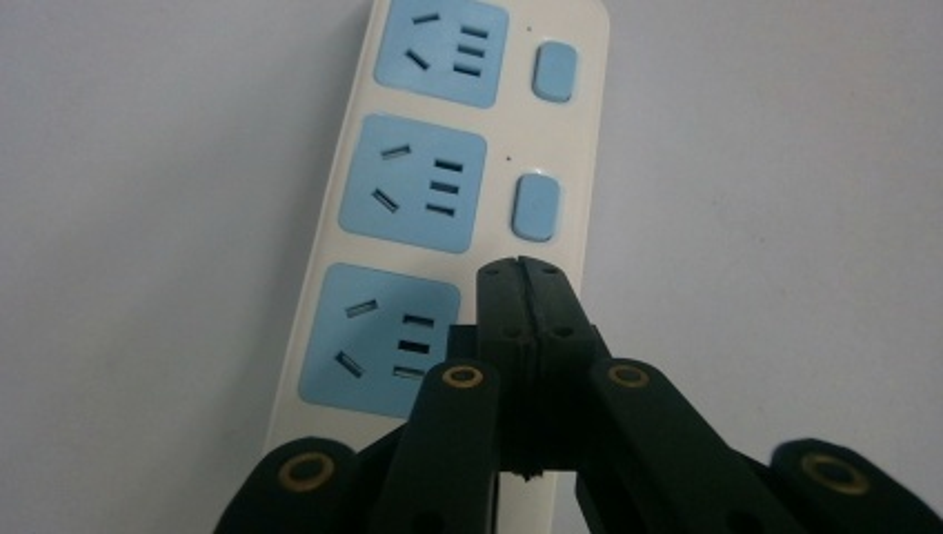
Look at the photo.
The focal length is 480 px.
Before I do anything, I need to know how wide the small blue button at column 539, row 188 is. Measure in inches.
0.5 inches

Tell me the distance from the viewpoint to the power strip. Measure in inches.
5.1 inches

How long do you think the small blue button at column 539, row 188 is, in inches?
0.7 inches

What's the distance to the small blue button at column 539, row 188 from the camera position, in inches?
5.2 inches

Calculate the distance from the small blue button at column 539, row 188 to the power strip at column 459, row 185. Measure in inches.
0.9 inches

